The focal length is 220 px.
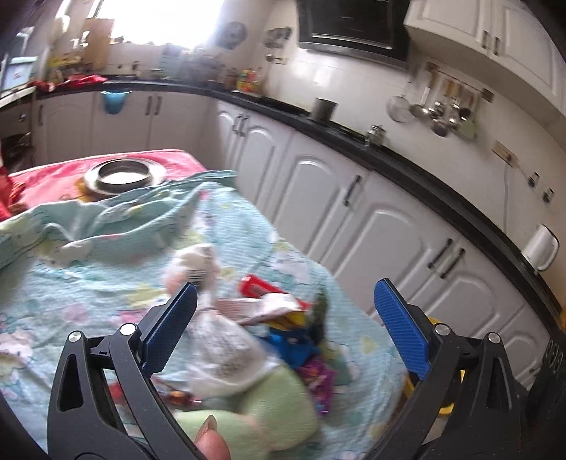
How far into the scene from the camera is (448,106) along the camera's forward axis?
812 mm

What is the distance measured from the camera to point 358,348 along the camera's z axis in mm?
268

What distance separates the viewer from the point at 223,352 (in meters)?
0.15

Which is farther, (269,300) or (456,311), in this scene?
(456,311)

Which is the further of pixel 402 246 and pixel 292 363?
pixel 402 246

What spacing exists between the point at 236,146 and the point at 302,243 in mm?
704

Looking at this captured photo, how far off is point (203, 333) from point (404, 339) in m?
0.16

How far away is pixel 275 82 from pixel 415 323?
6.665 ft

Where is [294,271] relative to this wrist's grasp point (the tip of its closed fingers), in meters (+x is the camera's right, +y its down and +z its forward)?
(0.019, 0.042, 0.225)

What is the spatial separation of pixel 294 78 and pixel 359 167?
1.24 meters

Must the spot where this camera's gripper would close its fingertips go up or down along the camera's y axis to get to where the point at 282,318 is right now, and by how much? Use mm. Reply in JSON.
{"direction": "down", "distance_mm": 62}

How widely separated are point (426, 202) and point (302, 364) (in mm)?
636

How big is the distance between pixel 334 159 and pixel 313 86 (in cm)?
97.6

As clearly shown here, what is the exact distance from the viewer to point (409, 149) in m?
1.07

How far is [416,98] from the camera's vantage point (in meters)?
0.94

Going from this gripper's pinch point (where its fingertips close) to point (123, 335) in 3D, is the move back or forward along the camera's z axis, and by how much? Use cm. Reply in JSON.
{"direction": "back", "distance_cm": 7.3}

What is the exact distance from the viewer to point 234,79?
1.64 metres

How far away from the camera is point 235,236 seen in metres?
0.38

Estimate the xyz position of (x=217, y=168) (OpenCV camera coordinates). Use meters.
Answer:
(-0.443, -0.386, 1.405)

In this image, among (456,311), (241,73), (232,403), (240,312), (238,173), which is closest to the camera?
(232,403)

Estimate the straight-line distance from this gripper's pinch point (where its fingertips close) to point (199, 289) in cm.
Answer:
11.4

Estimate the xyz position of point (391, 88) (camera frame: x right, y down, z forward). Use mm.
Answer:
(667, -840, 1026)

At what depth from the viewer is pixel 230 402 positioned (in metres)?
0.15

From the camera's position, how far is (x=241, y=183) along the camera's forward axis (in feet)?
4.09

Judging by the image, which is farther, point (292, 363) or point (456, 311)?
point (456, 311)

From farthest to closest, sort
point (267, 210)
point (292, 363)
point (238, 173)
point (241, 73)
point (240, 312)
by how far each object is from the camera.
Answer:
point (241, 73), point (238, 173), point (267, 210), point (240, 312), point (292, 363)

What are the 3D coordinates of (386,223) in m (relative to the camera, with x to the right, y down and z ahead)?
(0.374, -0.009, 0.720)
